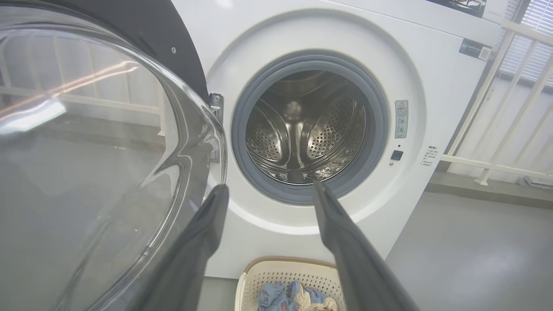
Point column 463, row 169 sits 138.8 centimeters from the camera.
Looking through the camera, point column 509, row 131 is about 119.3 centimeters away.
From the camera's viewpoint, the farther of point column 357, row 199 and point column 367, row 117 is point column 357, row 199.
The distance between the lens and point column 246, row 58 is 36.7 centimeters.
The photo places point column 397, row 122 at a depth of 42.5 centimeters.
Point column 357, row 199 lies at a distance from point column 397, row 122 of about 19.7 centimeters.
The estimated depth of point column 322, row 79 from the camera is 39.4 centimeters.
